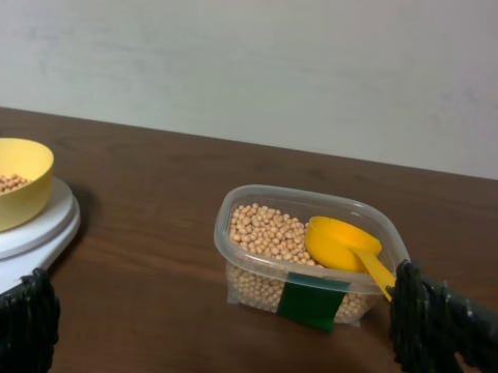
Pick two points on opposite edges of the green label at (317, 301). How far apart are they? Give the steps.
True size ~ 4.4 cm
Opposite edges: (283, 291), (337, 307)
Size in the image = sqrt((337 - 283)**2 + (307 - 291)**2) = 56 px
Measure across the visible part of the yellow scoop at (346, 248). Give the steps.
True size ~ 7.4 cm
Opposite edges: (308, 229), (390, 272)
Size in the image = sqrt((390 - 308)**2 + (272 - 229)**2) = 93 px
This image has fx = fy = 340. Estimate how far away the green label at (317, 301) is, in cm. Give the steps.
Distance from the camera = focal length * true size / size in the image = 340 * 4.4 / 56 = 26.7 cm
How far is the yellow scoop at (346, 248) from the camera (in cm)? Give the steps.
Distance from the camera = focal length * true size / size in the image = 340 * 7.4 / 93 = 27.1 cm
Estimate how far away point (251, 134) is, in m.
0.619
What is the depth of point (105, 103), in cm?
62.1
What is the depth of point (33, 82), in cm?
61.7
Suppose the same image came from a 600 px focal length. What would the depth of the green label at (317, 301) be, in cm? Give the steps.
Distance from the camera = focal length * true size / size in the image = 600 * 4.4 / 56 = 47.1 cm
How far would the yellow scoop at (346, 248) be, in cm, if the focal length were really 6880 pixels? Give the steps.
Distance from the camera = focal length * true size / size in the image = 6880 * 7.4 / 93 = 547.4 cm
